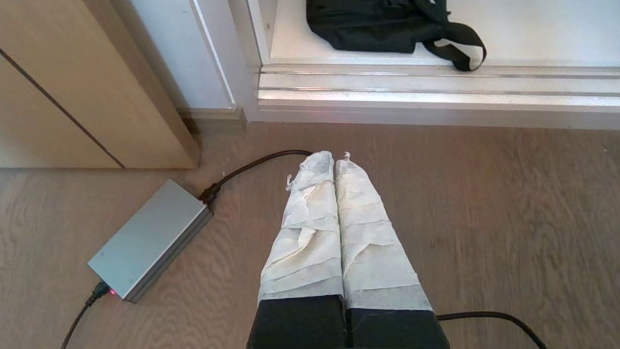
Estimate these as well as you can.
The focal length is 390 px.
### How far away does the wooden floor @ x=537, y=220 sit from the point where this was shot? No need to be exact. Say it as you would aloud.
seven hundred fifty millimetres

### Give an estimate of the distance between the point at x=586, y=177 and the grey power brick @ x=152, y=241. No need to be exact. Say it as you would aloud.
eight hundred fifty millimetres

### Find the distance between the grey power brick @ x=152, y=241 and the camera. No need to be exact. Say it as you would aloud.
six hundred ninety-seven millimetres

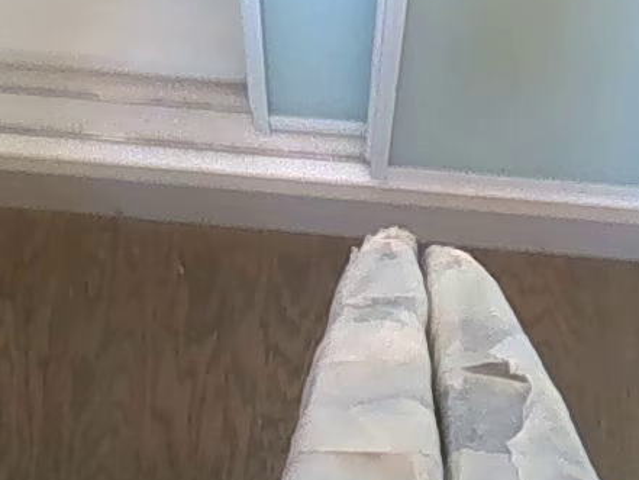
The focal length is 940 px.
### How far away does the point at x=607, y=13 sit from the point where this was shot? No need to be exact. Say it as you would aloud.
six hundred eight millimetres

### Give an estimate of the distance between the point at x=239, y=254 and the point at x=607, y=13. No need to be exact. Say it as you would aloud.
three hundred seventy-four millimetres

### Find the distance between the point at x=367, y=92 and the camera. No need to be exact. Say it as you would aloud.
seven hundred fifty-three millimetres

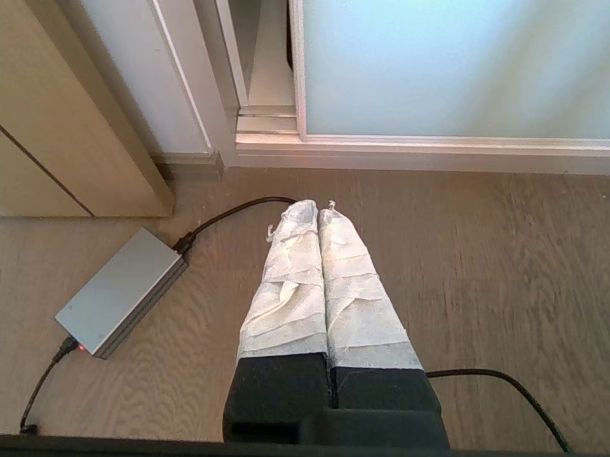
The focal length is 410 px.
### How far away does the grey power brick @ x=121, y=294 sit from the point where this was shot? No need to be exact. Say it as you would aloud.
six hundred ninety-one millimetres

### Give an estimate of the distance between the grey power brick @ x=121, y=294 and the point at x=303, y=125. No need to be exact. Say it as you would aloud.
four hundred forty-five millimetres

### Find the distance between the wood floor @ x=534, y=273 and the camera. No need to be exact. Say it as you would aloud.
seven hundred sixty-four millimetres

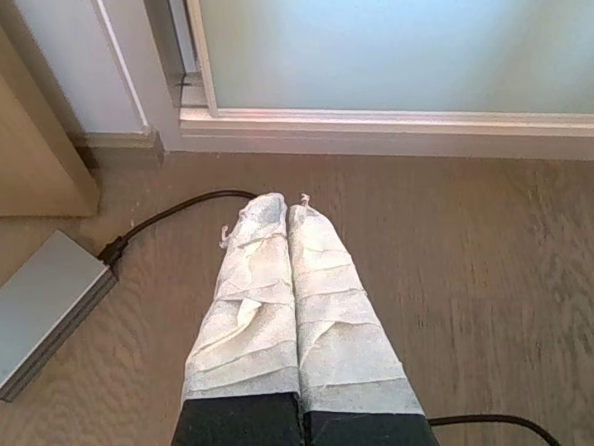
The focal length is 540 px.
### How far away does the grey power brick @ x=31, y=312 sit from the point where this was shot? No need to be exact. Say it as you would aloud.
six hundred seventy-six millimetres

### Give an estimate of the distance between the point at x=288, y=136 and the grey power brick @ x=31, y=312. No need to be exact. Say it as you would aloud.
four hundred fifty-two millimetres

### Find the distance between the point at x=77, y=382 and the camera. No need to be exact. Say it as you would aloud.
six hundred ninety-four millimetres

